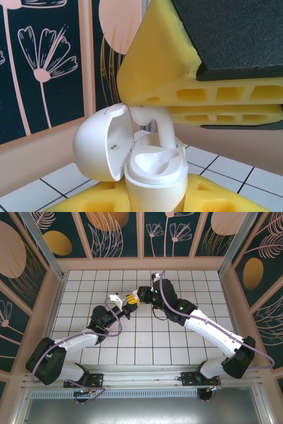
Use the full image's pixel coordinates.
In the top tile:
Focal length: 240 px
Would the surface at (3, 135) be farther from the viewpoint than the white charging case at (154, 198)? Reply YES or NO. YES.
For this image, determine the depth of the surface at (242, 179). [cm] 58.2 cm.
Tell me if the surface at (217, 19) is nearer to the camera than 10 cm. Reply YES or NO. YES.
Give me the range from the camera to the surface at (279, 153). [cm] 65.1 cm.
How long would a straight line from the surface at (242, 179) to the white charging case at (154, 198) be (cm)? 59.0 cm.
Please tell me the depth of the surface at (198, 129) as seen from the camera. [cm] 79.1 cm.
